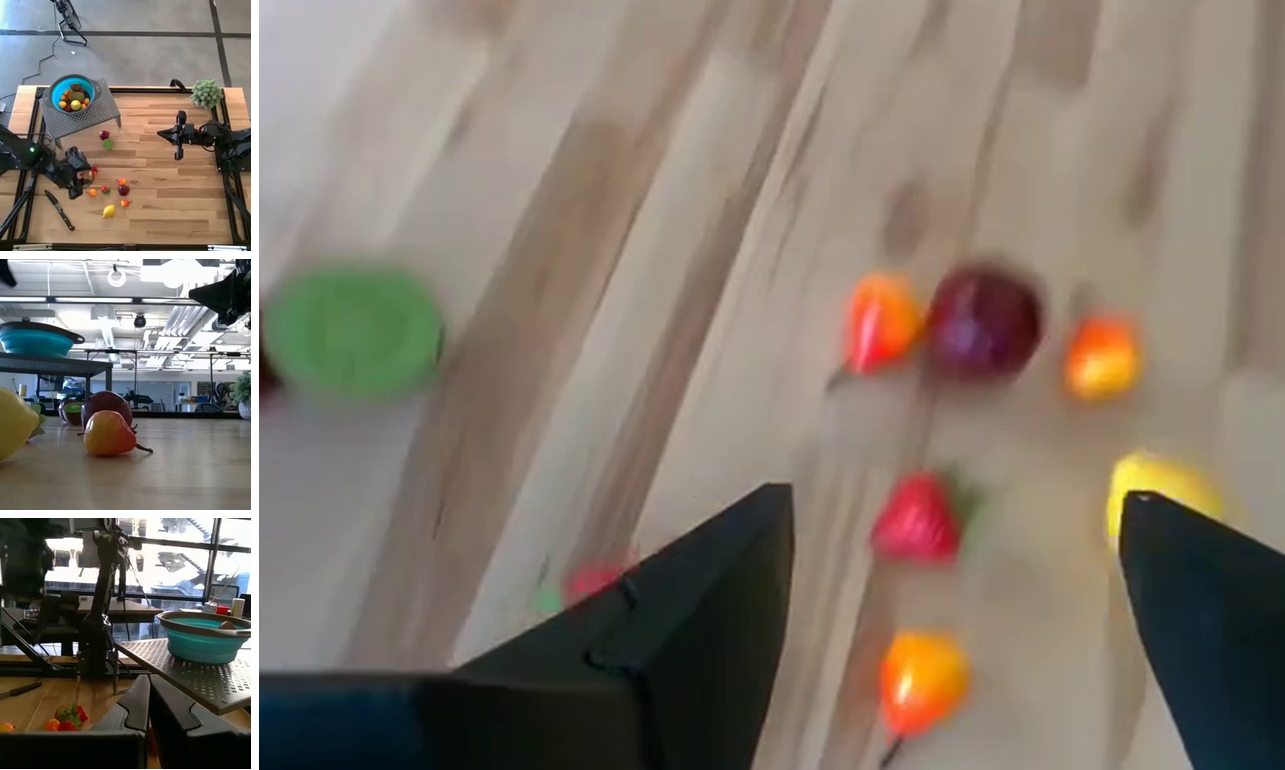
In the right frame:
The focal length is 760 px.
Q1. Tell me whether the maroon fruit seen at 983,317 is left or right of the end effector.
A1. For the maroon fruit seen at 983,317, it's right.

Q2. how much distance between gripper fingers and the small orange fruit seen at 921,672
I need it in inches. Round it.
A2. 6 in from the fingertips.

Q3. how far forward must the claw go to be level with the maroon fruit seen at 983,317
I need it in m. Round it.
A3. The maroon fruit seen at 983,317: 0.18 m.

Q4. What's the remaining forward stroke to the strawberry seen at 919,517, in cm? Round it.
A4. The strawberry seen at 919,517 is 14 cm ahead.

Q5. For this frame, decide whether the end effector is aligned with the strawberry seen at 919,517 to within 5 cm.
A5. no

